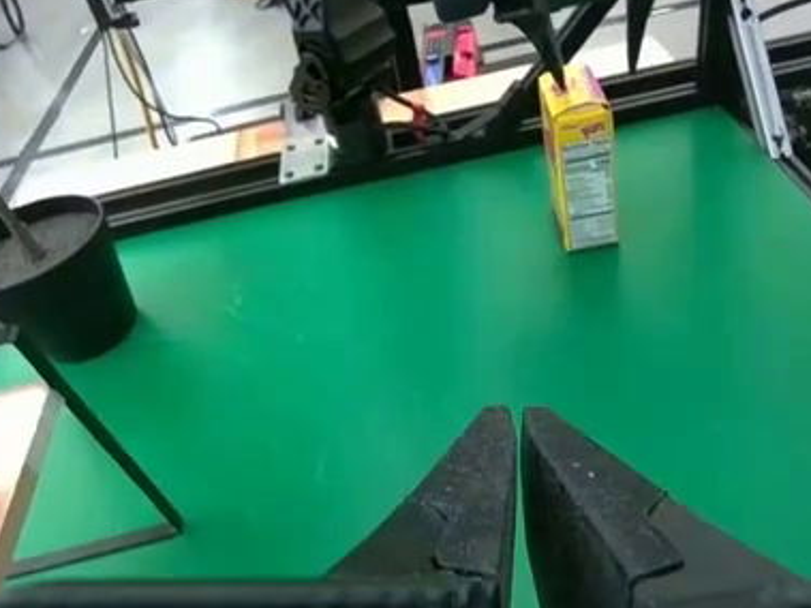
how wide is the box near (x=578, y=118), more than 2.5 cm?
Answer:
yes
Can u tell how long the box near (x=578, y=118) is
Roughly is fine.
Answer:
Roughly 14 cm at its longest.
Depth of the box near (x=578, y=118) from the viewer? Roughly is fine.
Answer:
Depth: 49 cm.
